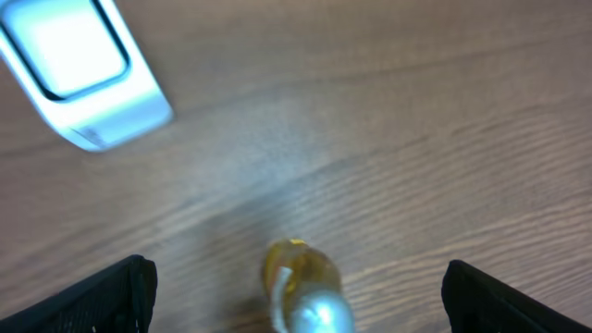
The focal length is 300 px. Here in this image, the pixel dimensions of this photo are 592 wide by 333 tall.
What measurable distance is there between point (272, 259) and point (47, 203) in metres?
0.218

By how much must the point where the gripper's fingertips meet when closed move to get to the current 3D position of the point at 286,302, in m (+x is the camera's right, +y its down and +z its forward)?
(-0.005, 0.037, 0.062)

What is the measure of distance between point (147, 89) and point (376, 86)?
242 millimetres

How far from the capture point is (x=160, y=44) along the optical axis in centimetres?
32.3

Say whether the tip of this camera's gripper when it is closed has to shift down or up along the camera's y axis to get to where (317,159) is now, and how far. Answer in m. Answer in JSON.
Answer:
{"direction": "up", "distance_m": 0.042}

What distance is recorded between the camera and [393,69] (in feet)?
1.176

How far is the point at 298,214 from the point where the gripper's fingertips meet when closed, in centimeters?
21.7

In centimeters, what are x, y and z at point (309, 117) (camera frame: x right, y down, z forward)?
(1.4, -5.4, 33.2)

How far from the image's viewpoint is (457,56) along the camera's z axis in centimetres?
37.5

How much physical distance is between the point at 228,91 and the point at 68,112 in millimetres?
143

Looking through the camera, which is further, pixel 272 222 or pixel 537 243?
pixel 537 243

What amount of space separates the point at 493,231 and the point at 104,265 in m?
0.408

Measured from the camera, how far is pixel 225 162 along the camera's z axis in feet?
1.018

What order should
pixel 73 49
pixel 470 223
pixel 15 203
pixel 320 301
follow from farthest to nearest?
1. pixel 470 223
2. pixel 15 203
3. pixel 73 49
4. pixel 320 301

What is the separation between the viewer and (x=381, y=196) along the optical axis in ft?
1.076

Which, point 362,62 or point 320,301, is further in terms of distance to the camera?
point 362,62

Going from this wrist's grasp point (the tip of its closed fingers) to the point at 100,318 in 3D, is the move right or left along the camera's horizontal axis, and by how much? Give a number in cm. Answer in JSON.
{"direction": "left", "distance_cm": 4.8}

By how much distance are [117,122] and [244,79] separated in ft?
0.439

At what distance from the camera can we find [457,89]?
36.6cm

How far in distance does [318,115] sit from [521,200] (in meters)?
0.260

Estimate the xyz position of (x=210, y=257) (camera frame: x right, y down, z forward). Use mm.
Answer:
(-84, 88, 292)

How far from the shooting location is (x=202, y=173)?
305mm

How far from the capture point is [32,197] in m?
0.279

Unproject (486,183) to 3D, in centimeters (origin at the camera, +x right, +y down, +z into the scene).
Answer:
(22.1, 1.9, 34.9)

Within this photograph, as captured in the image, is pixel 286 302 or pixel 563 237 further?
pixel 563 237

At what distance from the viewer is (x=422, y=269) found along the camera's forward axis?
0.320 metres

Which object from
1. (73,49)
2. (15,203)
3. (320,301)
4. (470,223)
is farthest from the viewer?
(470,223)
